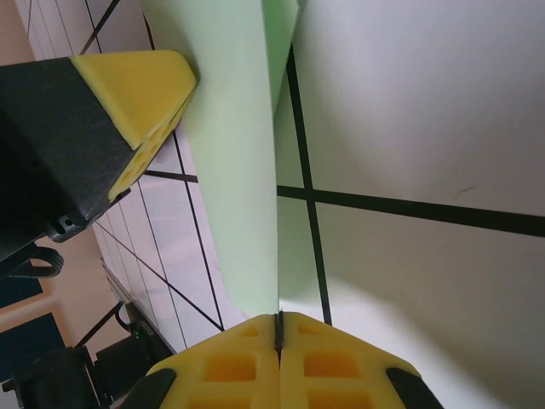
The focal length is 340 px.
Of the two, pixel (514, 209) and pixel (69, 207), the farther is pixel (69, 207).
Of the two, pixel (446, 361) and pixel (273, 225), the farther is pixel (273, 225).
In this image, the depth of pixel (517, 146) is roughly 2.3 inches.
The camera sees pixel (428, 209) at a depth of 3.0 inches.
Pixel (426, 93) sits 2.7 inches from the camera.
